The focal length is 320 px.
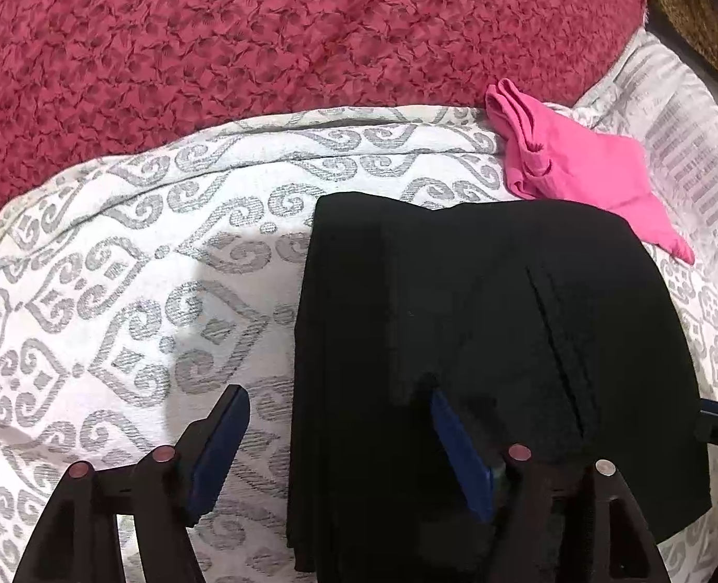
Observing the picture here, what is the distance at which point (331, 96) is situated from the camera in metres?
0.251

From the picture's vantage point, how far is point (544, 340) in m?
0.155

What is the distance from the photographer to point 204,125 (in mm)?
224

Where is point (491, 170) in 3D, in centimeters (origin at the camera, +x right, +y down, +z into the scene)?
(12.3, -11.1, 26.4)

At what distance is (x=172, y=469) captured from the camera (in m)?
0.063

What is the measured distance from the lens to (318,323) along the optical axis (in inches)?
6.07

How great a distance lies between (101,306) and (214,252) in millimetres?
83

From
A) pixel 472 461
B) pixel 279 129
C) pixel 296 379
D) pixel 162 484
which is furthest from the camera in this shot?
pixel 279 129

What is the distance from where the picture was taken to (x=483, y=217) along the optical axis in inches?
7.90

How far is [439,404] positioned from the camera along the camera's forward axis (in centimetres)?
11.5

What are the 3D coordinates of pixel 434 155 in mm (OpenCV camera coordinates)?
(64, -114, 248)

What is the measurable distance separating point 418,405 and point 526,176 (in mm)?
234

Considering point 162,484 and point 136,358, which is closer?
point 162,484

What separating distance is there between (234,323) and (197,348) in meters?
0.024

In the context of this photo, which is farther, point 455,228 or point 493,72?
point 493,72

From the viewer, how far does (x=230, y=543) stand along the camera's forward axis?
0.351 feet

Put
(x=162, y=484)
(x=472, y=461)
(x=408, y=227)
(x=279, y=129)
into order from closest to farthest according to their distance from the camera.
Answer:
(x=162, y=484)
(x=472, y=461)
(x=408, y=227)
(x=279, y=129)

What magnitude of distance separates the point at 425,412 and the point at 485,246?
109 millimetres

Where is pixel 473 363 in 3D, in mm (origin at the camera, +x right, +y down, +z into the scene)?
(56, 34, 146)

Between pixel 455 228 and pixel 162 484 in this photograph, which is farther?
pixel 455 228

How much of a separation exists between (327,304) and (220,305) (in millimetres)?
61

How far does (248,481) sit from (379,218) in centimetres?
16.0

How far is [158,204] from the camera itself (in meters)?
0.185
